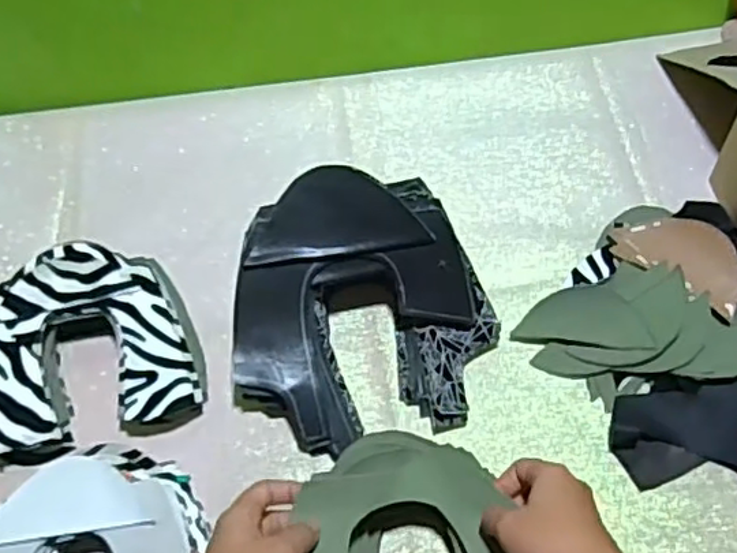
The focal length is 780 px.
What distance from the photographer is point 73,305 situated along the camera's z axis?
0.636 m

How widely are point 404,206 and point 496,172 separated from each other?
165mm

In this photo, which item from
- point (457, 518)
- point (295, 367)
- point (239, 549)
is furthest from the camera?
point (295, 367)

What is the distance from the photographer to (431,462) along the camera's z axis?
550 millimetres

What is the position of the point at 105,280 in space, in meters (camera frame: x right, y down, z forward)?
(-0.201, 0.003, 0.636)

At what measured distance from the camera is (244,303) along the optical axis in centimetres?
60.4

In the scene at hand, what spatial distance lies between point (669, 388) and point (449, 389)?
6.86 inches

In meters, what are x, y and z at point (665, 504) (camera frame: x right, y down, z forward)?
(0.222, 0.171, 0.562)

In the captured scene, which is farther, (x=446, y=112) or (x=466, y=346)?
(x=446, y=112)

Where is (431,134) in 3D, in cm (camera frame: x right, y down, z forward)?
(6.3, -13.9, 76.0)

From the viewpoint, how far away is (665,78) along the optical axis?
2.509ft

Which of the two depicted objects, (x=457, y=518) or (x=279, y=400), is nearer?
(x=457, y=518)

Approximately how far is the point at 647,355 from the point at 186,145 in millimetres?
476

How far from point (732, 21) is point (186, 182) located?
22.71 inches

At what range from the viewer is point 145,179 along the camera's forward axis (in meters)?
0.767

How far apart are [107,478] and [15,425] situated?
9.6 cm

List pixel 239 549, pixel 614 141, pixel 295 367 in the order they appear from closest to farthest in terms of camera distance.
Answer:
1. pixel 239 549
2. pixel 295 367
3. pixel 614 141

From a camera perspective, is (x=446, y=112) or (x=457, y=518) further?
(x=446, y=112)

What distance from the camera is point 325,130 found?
77.5cm

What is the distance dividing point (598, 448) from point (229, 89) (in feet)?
1.663

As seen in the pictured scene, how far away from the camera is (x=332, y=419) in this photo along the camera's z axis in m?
0.602

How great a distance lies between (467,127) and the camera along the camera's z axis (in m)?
0.761

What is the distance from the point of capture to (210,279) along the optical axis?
2.315 feet
